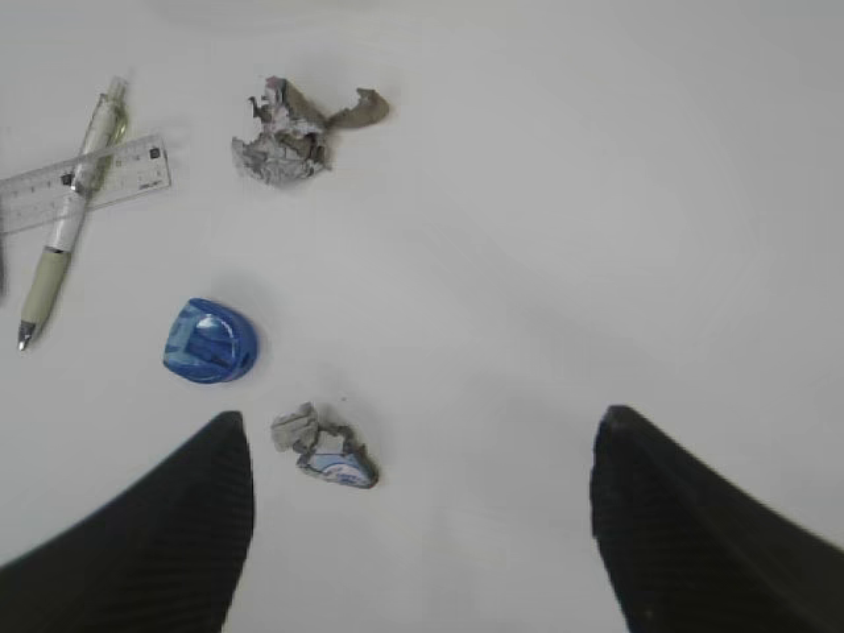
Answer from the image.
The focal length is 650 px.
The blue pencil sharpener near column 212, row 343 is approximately 4.3 cm in width.
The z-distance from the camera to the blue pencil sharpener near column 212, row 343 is 30.4 cm.
